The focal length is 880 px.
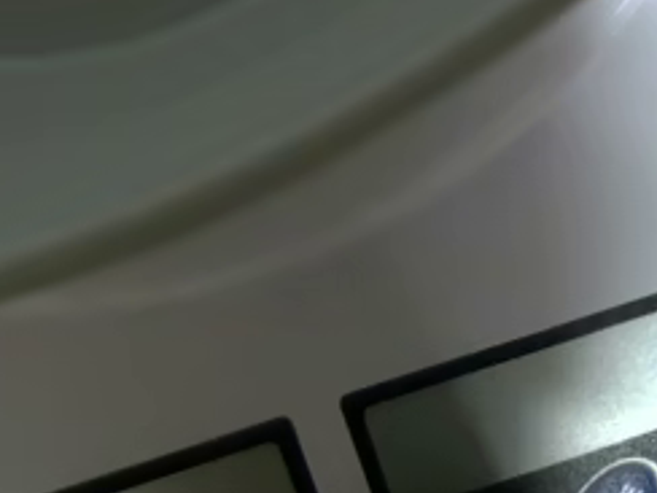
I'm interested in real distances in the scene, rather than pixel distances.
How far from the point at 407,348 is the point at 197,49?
3.9cm

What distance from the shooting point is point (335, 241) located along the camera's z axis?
0.091m

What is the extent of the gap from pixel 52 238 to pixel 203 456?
0.026m

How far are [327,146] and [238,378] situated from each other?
0.025m

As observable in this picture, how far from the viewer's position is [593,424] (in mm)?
94

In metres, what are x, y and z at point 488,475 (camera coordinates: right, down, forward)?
(0.018, 0.025, 0.094)

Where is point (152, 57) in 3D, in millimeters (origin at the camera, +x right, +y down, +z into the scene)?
(-18, -20, 98)

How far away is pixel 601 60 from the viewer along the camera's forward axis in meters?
0.089

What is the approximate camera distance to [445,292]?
0.092 metres

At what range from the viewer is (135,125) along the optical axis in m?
0.095

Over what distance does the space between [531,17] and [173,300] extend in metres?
0.046

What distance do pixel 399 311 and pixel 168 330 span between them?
0.023 metres

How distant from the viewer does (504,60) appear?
89mm

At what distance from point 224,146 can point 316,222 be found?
0.012m

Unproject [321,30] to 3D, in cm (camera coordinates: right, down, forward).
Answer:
(0.0, -2.2, 9.4)

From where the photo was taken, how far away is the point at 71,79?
0.098m

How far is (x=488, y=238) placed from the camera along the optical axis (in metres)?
0.091

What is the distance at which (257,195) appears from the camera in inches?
3.59
